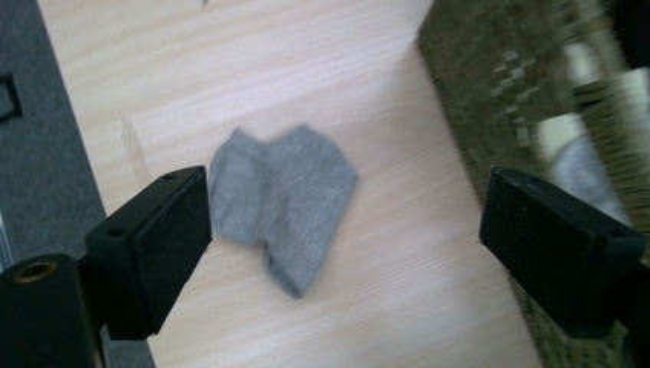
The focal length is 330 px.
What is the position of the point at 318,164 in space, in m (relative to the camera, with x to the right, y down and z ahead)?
(-0.004, -0.012, 0.211)

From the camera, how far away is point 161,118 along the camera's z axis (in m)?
0.23

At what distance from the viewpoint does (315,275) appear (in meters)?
0.21

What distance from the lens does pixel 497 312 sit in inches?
8.58

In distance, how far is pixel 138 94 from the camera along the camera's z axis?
226 millimetres

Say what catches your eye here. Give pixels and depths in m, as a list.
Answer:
- crumpled grey sock [282, 201]: 0.211 m

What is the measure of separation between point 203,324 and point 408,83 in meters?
0.21

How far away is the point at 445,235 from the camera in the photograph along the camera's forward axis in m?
0.22

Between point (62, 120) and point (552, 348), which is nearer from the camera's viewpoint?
point (552, 348)

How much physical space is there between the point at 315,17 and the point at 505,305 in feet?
0.77

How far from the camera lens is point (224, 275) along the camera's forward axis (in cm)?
21.8

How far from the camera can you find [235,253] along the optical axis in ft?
0.72

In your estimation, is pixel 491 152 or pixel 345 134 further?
pixel 345 134

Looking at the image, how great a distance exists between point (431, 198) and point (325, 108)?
9.4cm

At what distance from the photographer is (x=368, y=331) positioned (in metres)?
0.22

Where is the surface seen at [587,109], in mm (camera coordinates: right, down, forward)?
(97, -28, 121)

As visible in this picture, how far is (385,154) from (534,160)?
0.09 m

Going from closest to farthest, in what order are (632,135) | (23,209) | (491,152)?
(632,135)
(491,152)
(23,209)
